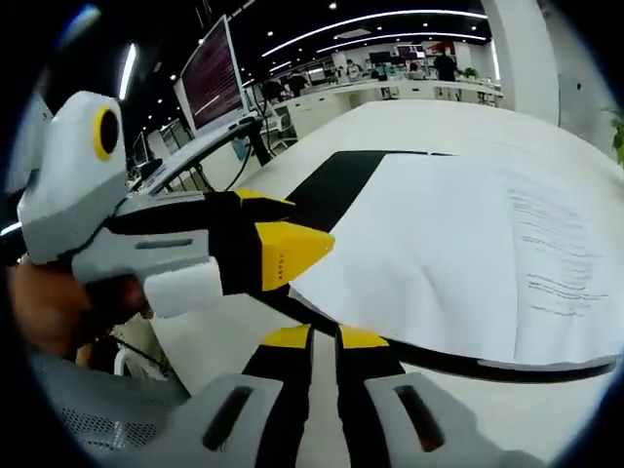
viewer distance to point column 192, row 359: 146 millimeters
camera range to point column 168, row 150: 4022 millimeters
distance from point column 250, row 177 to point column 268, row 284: 408 millimeters
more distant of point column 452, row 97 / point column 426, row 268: Point column 452, row 97
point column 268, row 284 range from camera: 92 millimeters
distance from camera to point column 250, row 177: 440 millimeters
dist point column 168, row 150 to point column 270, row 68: 3552 millimeters
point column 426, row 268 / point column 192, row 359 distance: 227 millimeters
